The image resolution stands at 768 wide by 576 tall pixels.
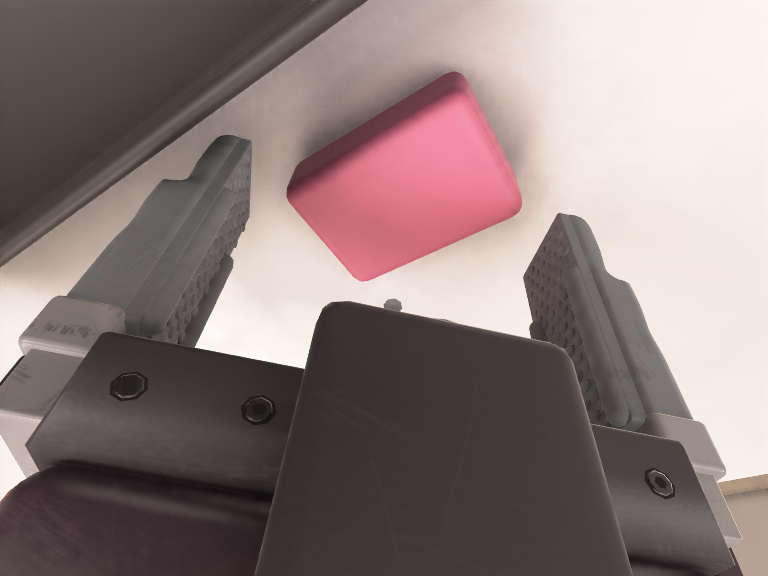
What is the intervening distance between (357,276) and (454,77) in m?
0.076

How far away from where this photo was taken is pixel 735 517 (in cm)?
175.9

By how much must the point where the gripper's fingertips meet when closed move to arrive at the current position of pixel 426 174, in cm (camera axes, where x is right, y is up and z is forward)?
(0.8, 1.2, -0.5)

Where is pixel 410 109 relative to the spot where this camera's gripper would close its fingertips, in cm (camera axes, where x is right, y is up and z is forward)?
(0.3, 2.9, -1.1)

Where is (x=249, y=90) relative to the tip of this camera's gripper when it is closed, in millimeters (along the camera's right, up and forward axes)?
(-50, 42, 5)

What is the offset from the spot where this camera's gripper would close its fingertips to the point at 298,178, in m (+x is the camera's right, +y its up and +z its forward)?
(-0.033, 0.012, 0.004)

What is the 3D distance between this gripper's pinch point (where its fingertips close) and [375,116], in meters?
0.033

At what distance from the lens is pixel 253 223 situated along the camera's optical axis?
0.198 meters

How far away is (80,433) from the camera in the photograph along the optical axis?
0.060 meters

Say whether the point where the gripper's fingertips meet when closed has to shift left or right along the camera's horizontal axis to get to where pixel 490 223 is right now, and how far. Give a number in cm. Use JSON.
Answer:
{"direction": "right", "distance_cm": 3.1}

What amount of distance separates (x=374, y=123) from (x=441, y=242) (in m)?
0.045

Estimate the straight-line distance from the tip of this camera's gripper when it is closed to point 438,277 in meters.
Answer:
0.060

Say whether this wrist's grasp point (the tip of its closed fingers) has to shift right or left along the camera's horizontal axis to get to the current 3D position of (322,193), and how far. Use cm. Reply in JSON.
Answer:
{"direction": "left", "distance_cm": 2.5}

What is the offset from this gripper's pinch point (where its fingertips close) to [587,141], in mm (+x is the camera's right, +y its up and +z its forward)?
(64, 26, 9)

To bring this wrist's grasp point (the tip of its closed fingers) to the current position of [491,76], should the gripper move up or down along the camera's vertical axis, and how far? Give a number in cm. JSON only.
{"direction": "up", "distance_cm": 4.3}

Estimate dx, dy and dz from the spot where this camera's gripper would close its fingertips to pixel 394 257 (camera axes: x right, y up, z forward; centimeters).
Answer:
(-0.1, -1.3, 1.8)

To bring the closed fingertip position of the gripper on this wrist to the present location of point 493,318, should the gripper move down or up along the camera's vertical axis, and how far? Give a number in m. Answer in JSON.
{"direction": "down", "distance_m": 0.038}

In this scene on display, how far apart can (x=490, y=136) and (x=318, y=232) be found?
2.57 inches

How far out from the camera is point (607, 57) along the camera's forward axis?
14.7cm

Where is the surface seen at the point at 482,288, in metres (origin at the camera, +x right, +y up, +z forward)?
(0.043, 0.000, 0.213)
